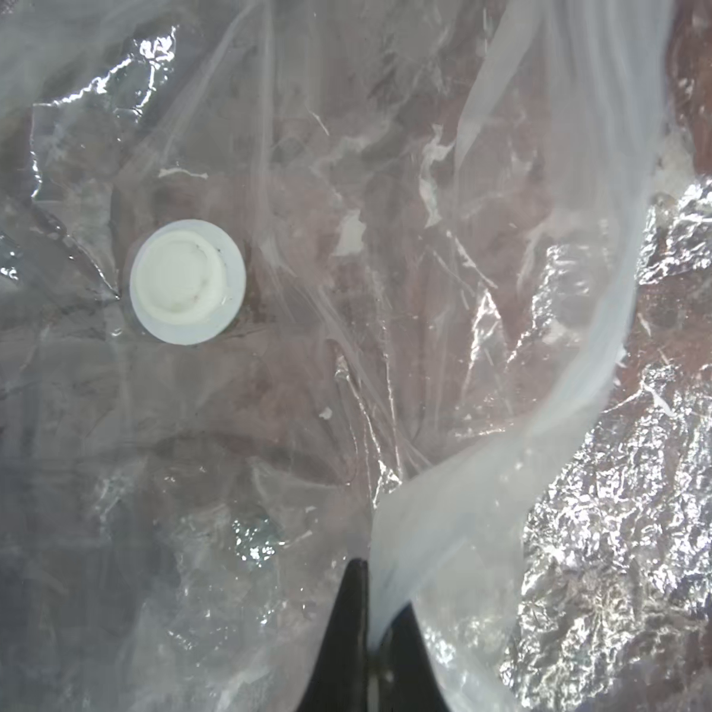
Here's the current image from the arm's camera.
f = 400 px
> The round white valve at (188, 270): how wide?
5.5 centimetres.
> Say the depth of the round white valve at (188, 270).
18.9 centimetres.
